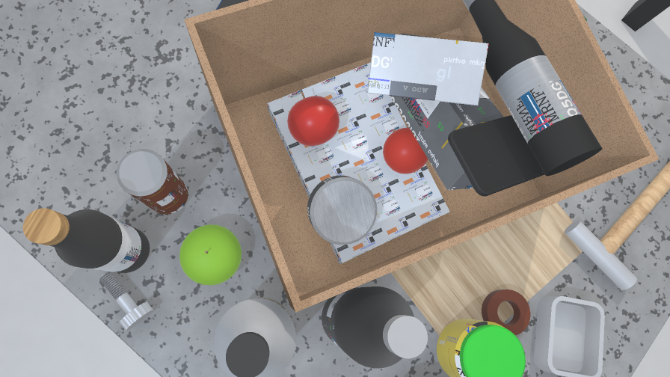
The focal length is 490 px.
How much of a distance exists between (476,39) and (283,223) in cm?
39.3

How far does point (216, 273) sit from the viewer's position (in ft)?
1.912

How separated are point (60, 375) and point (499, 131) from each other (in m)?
1.276

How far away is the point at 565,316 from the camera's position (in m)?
0.678

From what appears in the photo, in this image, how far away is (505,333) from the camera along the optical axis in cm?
57.1

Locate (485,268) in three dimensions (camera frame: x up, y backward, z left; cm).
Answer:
(-11.3, -68.3, -21.1)

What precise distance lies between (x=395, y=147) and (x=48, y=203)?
18.02 inches

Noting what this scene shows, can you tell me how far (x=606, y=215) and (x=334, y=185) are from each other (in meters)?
0.423

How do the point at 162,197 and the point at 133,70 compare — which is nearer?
the point at 162,197

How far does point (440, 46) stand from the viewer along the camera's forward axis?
50.8cm

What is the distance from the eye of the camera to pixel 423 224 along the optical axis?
68.3 cm

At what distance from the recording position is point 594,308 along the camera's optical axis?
2.160 feet

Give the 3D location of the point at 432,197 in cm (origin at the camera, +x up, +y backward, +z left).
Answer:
(-1.2, -66.5, -13.3)

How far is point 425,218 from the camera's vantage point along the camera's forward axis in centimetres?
65.7

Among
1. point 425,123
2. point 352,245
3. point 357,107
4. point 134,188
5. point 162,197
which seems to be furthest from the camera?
point 357,107

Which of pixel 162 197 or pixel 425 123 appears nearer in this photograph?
pixel 162 197

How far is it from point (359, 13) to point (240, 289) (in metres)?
0.379

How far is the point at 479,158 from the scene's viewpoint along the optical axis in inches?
19.98

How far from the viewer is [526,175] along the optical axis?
522 millimetres

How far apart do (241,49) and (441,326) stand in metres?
0.439

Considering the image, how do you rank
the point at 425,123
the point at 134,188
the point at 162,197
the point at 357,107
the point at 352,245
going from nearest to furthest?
the point at 134,188 → the point at 162,197 → the point at 425,123 → the point at 352,245 → the point at 357,107

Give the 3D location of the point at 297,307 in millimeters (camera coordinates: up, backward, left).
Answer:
(-105, -430, 33)
